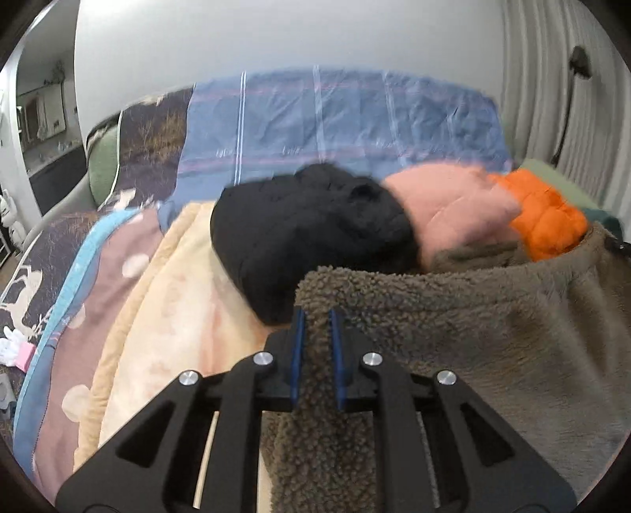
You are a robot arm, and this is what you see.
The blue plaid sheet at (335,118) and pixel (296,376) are 0.943 meters apart.
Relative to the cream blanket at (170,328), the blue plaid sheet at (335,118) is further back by 0.566 meters.
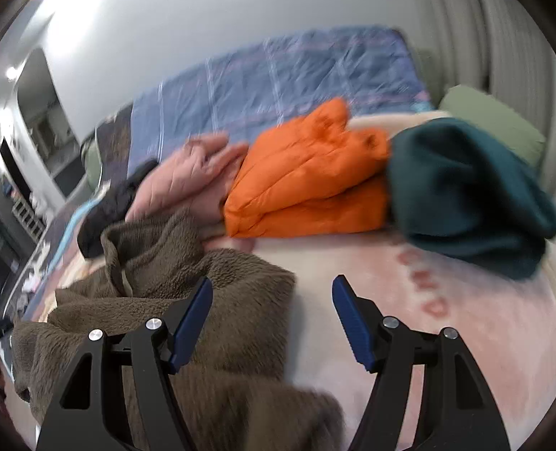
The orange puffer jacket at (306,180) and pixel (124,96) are 1.488 meters apart.
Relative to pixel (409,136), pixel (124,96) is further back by 0.822 meters.
